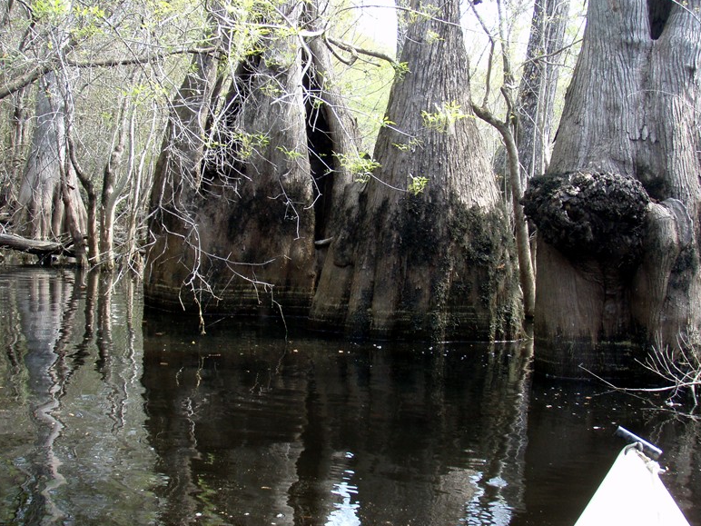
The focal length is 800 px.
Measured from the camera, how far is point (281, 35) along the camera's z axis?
7.96 metres

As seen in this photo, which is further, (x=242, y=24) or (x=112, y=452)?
(x=242, y=24)

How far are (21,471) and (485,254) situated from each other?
7.42 meters

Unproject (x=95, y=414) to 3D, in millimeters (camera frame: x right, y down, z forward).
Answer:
(-2033, 1210, 6366)

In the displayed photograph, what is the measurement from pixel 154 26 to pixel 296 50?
1.64 metres

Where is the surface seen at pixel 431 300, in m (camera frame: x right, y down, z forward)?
(1.09, 0.50, 10.81)

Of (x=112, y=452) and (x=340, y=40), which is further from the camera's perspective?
(x=340, y=40)

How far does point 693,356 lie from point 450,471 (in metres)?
3.62

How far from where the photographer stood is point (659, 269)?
8113mm

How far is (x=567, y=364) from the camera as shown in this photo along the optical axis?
8.53 meters

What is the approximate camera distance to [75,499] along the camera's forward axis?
15.0ft

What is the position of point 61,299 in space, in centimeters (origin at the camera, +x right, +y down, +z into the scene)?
(-517, 65, 1424)

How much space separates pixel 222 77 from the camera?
11545mm

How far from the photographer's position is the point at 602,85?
8.79 meters

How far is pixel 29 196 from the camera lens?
2262 centimetres

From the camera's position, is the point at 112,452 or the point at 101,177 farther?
the point at 101,177

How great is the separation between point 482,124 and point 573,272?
16.7 metres

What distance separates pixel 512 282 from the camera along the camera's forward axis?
37.4ft

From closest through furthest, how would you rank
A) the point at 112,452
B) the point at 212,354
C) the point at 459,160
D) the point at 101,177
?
the point at 112,452
the point at 212,354
the point at 459,160
the point at 101,177

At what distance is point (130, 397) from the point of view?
700cm

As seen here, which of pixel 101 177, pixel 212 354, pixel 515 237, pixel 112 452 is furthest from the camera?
pixel 101 177

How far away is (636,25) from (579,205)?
2.45 m

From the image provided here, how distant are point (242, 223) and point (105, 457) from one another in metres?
7.58
